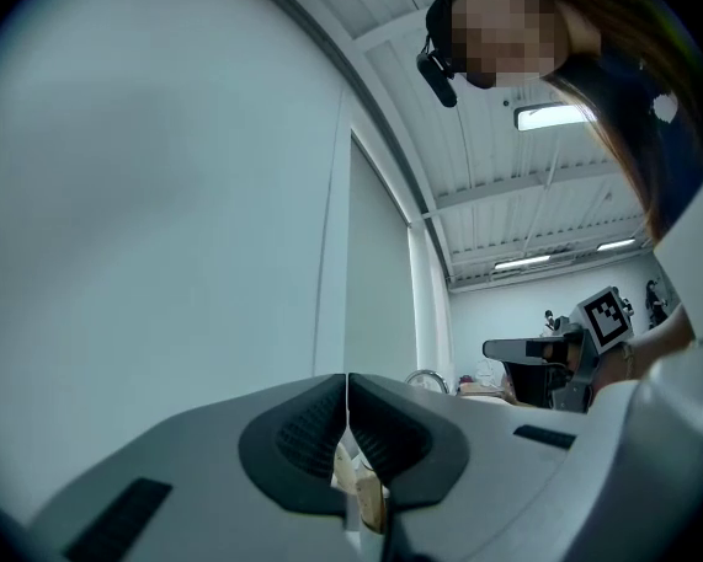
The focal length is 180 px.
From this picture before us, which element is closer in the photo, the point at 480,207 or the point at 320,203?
the point at 320,203

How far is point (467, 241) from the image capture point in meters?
3.242

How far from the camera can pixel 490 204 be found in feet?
7.432

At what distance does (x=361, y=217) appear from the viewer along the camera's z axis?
1142mm

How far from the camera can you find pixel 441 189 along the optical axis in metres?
2.152

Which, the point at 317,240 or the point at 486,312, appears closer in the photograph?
the point at 317,240

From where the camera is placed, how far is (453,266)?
384.5 centimetres

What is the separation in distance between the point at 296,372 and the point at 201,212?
28.1 centimetres

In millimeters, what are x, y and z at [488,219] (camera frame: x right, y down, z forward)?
(2227, -1012, 2578)

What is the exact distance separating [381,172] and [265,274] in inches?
65.33

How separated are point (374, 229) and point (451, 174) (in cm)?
146.5

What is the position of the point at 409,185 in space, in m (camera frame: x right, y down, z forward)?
(0.636, -1.057, 1.875)

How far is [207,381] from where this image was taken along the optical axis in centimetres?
16.9

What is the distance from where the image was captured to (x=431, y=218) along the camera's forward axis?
2388 mm

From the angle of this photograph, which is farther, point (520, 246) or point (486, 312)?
point (486, 312)

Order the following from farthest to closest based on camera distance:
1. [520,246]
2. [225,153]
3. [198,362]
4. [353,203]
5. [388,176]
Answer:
1. [520,246]
2. [388,176]
3. [353,203]
4. [225,153]
5. [198,362]

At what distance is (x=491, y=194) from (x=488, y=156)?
1.692 feet

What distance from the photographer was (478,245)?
3.369 m

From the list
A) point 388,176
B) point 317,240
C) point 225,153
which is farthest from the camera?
point 388,176

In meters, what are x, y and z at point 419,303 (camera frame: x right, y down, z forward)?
(0.772, 0.251, 2.043)

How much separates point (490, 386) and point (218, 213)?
336.4 centimetres

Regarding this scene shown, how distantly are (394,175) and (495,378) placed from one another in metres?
4.979

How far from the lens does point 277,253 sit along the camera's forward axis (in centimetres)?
30.0
